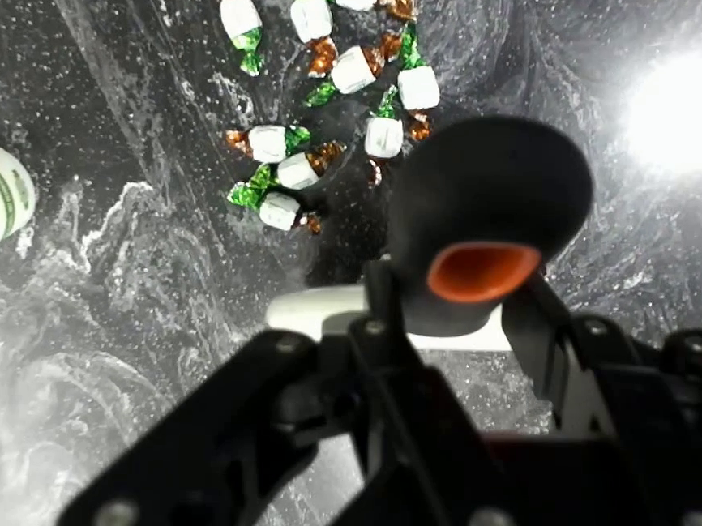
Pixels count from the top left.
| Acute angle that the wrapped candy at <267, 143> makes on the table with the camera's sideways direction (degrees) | 0 |
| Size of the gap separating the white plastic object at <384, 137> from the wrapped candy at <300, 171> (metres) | 0.016 |
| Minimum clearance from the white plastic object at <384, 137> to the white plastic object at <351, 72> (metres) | 0.018 |
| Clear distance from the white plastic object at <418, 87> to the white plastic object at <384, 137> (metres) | 0.010 |
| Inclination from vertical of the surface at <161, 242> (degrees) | 90 |
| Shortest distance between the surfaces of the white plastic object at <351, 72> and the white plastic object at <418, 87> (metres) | 0.014 |
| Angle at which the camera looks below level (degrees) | 63 |
